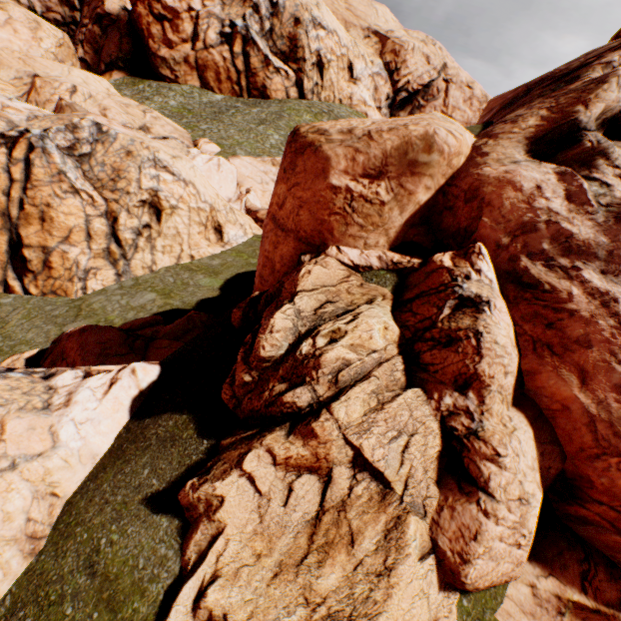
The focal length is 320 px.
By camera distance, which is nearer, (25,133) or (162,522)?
(162,522)

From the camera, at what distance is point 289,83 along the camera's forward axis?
50.1m

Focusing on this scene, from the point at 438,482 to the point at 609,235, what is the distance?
16.6ft

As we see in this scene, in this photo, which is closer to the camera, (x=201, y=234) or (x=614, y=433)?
(x=614, y=433)

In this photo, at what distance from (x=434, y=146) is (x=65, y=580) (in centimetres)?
940

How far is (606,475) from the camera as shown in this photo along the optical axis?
4.86 metres

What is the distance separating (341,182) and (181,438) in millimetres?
5831

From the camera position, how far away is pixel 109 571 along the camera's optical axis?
4.62m

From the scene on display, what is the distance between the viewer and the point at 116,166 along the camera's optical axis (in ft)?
56.3

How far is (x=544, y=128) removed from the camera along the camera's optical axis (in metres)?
6.38

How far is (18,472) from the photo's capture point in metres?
5.35

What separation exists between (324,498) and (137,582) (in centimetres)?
282

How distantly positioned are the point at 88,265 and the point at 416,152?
16.9m

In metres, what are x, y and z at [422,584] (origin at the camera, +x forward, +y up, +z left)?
(4.49, -3.83, -1.57)

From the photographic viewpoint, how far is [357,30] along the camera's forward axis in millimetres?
62689

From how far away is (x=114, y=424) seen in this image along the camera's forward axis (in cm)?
655

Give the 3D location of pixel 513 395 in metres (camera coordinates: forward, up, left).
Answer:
(5.57, -1.49, -3.54)

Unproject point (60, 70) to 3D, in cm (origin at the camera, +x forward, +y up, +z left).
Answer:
(3227, 2431, 2532)

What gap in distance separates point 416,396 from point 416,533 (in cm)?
196

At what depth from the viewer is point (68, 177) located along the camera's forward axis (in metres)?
15.9

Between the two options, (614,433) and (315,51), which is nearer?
(614,433)

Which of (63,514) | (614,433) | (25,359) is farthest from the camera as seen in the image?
(25,359)

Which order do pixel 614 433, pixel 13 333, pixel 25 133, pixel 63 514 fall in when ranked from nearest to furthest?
pixel 614 433, pixel 63 514, pixel 13 333, pixel 25 133
